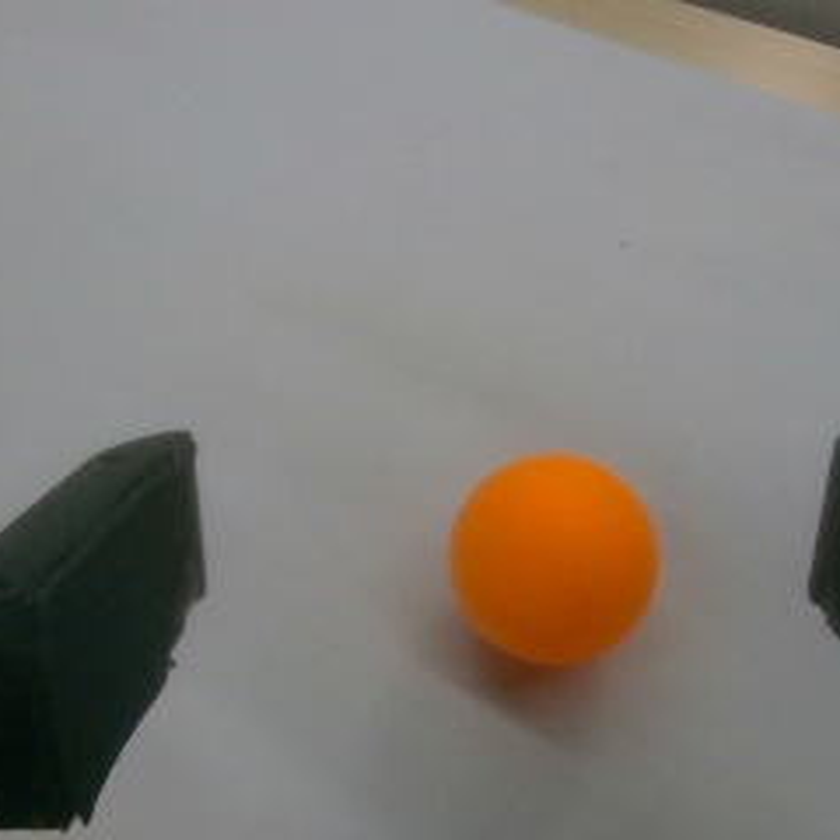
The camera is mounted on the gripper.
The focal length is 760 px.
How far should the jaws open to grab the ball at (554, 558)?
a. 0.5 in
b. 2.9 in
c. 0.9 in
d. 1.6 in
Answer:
d
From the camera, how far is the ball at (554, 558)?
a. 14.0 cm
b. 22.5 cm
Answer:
a
